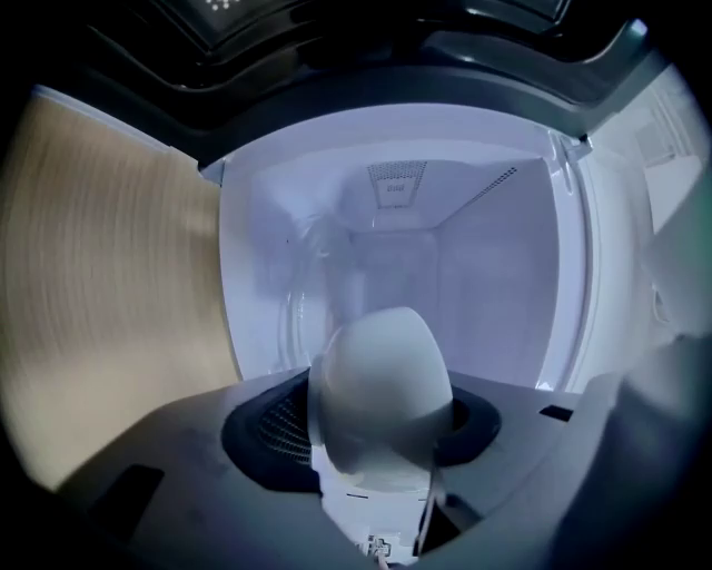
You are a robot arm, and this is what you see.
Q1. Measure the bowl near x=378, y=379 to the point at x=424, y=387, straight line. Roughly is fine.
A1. 0.02 metres.

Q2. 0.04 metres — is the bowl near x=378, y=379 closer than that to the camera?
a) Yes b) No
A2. b) No

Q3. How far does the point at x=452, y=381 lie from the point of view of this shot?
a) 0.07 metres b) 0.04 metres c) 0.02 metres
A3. a) 0.07 metres

